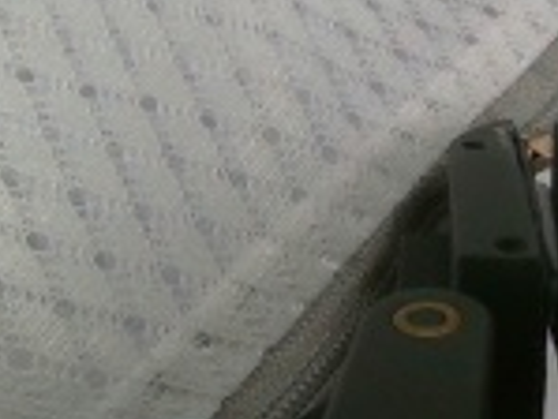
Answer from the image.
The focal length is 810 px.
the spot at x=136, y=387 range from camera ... 0.103 metres
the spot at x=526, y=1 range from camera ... 0.152 metres
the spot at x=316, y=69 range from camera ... 0.135 metres
